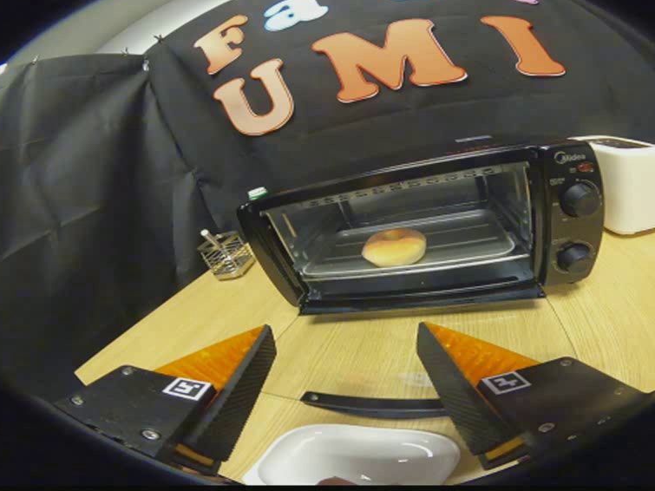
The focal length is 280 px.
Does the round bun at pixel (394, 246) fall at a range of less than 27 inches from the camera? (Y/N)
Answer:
Y
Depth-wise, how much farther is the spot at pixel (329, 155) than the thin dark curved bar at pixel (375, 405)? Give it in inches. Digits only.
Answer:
26.6
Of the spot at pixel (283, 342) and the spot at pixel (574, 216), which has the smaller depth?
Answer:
spot at pixel (574, 216)
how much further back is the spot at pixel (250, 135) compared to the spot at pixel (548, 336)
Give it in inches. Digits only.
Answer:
28.1
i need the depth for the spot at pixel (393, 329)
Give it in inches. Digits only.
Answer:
12.0
